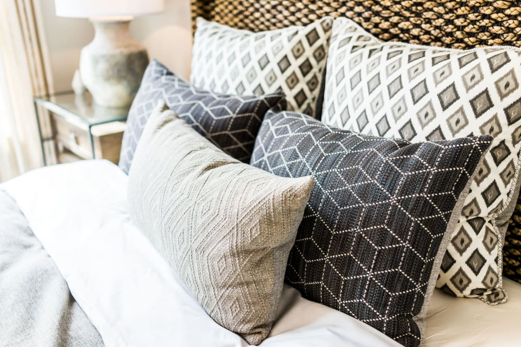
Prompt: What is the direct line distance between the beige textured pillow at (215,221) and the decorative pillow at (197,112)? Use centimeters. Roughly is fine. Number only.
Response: 54

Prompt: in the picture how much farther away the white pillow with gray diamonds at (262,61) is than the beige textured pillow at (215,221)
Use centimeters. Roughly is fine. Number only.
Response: 57

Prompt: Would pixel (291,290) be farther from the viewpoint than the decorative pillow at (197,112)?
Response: no

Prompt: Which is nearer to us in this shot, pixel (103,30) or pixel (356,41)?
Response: pixel (356,41)

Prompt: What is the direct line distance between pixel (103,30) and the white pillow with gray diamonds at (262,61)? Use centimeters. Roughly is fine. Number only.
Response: 74

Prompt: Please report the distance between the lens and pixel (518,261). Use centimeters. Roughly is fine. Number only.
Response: 152

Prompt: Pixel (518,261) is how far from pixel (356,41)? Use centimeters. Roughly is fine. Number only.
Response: 67

